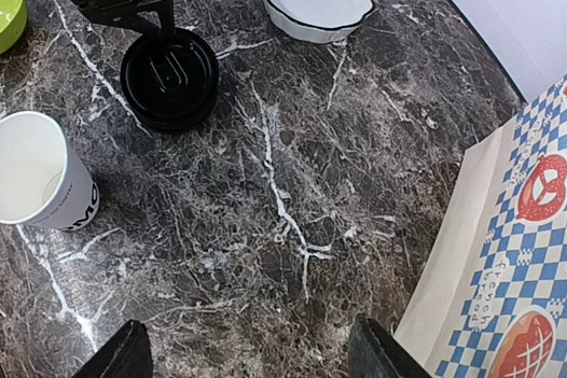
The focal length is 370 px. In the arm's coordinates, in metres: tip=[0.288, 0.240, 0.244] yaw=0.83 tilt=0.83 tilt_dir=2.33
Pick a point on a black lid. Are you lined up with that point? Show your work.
Black lid: at (169, 71)
Spot straight below the gripper: (230, 307)
Gap right in the picture: about -0.062 m
Gap up in the picture: about 0.207 m
Picture right, in the arm's axes = (cos(yaw), sin(yaw)) = (cos(0.83), sin(0.83)) = (0.675, 0.738)
Picture up, in the arm's axes = (-sin(yaw), cos(yaw)) = (-0.738, 0.675)
Move = gap right * picture right + gap up * picture up = -0.062 * (0.675, 0.738) + 0.207 * (-0.738, 0.675) = (-0.195, 0.094) m
Goal = tip + move = (0.288, 0.240) + (-0.195, 0.094) = (0.093, 0.334) m
Distance to move = sqrt((-0.195)^2 + 0.094^2) = 0.216 m
Lined up (within 0.02 m)? 0.216 >= 0.02, so no
